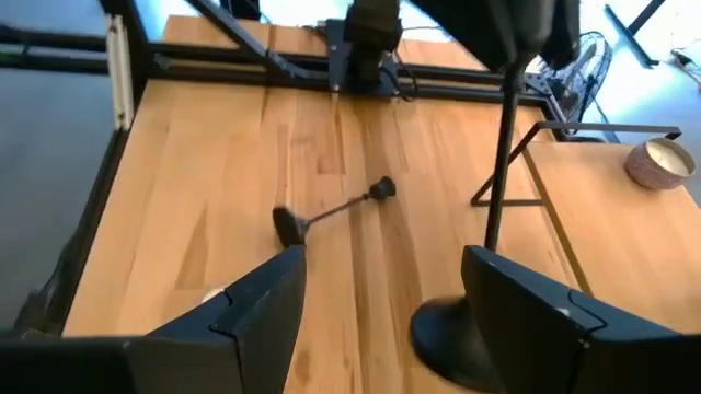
Q: Please compare point 518,342 and point 238,116 and say which is nearer to the camera.
A: Point 518,342
Q: how far is it point 663,76 to point 292,372
Measure in mm.
A: Approximately 3318 mm
Q: How much farther away does point 663,76 sit than point 415,32, in mm?
A: Approximately 1766 mm
Q: Point 518,342 to point 238,116, how far, in mm?
A: Approximately 567 mm
Q: Depth estimate for point 629,103, please. Measure in mm.
A: Approximately 2306 mm
Q: Give me the depth of point 292,372. Measure in mm.
A: Approximately 388 mm
Q: Estimate the distance between the camera and point 177,258. Measure in mm.
A: Approximately 433 mm
